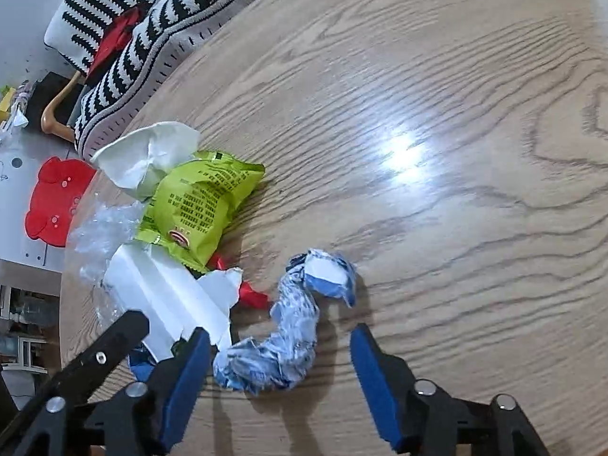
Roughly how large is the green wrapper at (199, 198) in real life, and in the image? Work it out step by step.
True size: about 7.9 cm
Opposite edges: (168, 252), (226, 153)
Apparent size = sqrt((226 - 168)^2 + (252 - 153)^2) = 115 px
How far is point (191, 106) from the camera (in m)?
0.296
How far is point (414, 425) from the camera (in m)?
0.063
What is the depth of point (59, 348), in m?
2.647
